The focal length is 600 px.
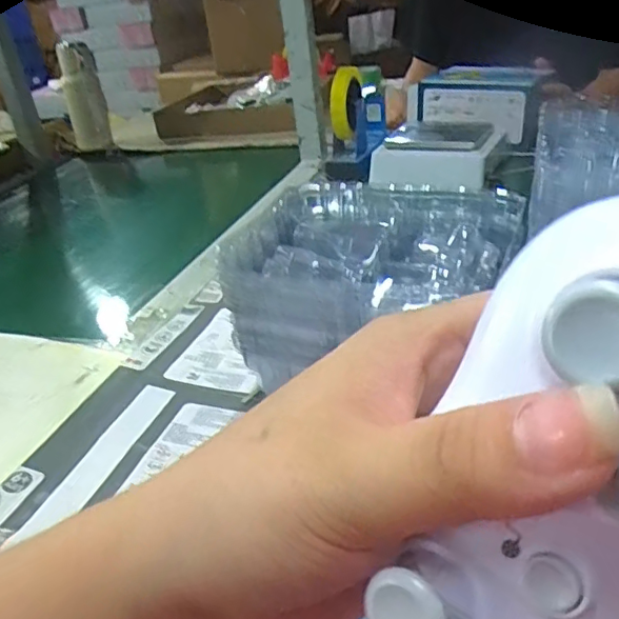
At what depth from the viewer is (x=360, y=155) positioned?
3.215 ft

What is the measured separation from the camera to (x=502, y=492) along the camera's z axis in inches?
3.48

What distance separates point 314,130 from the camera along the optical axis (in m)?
1.07

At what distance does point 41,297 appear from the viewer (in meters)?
1.03

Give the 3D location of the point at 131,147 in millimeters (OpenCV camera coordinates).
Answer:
(-412, -373, 1379)

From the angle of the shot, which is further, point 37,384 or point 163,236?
point 163,236

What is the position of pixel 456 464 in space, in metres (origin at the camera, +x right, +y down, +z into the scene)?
(0.023, 0.024, 0.093)

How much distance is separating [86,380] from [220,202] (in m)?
1.16

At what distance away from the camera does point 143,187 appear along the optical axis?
4.802 ft

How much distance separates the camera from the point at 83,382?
540mm

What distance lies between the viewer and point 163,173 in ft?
4.77

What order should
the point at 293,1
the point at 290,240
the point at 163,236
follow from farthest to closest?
the point at 163,236 > the point at 293,1 > the point at 290,240

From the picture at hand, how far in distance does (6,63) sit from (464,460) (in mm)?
1447

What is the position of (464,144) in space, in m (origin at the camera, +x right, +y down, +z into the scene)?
(0.227, -0.241, 0.874)

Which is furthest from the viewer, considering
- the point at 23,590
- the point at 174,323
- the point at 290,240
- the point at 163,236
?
the point at 163,236

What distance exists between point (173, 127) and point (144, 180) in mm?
145

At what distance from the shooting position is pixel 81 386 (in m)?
0.54

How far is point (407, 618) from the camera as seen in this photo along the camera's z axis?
0.337 ft

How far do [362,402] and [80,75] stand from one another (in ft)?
4.48

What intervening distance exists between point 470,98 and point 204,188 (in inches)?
31.30

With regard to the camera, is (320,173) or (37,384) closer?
(37,384)

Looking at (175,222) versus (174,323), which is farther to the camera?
(175,222)

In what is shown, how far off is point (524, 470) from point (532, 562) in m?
0.03
